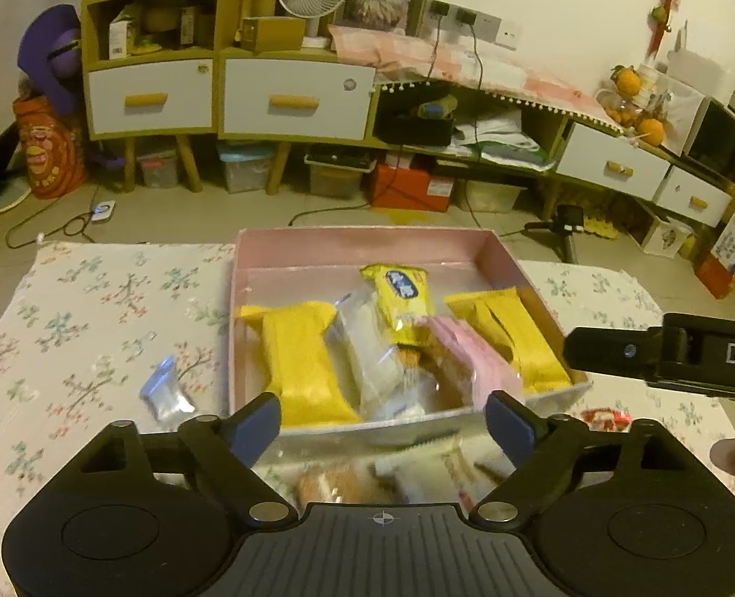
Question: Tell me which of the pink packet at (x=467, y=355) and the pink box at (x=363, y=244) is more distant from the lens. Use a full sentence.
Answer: Checking the pink packet at (x=467, y=355) against the pink box at (x=363, y=244), the farther from the camera turns out to be the pink box.

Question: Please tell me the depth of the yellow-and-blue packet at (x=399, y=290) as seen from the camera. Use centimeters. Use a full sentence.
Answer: In this image, the depth of the yellow-and-blue packet at (x=399, y=290) is roughly 31.7 centimetres.

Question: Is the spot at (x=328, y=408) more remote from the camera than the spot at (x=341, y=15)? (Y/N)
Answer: N

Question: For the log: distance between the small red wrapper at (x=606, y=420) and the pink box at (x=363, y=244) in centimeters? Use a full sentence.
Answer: The 3D distance between the small red wrapper at (x=606, y=420) and the pink box at (x=363, y=244) comes to 26.7 centimetres.

